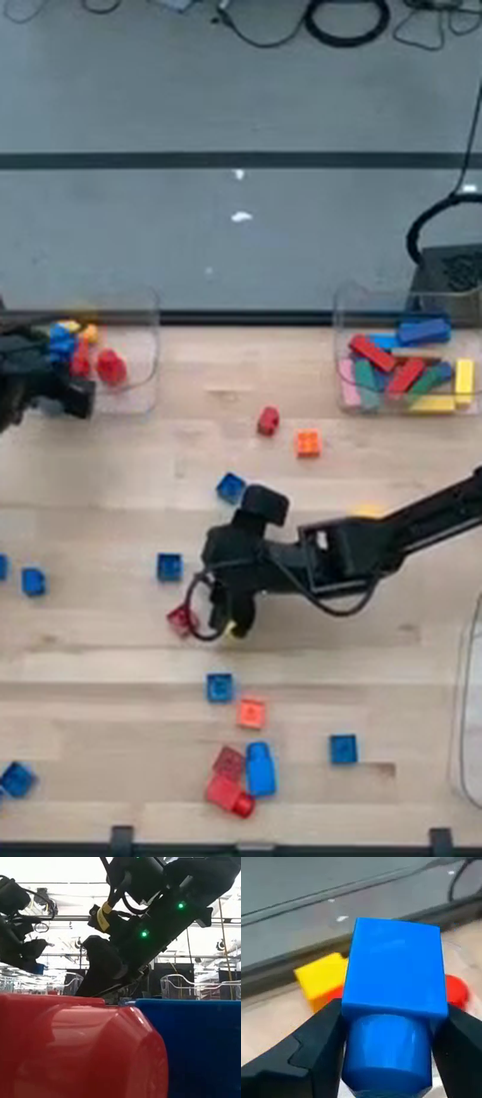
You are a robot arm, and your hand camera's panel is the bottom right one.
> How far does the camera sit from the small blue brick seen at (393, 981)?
Close to 9.4 centimetres.
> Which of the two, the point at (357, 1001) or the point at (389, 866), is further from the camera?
The point at (389, 866).
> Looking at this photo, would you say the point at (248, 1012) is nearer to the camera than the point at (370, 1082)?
No
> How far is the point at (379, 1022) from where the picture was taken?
The camera is 8.7 centimetres from the point at (379, 1022).
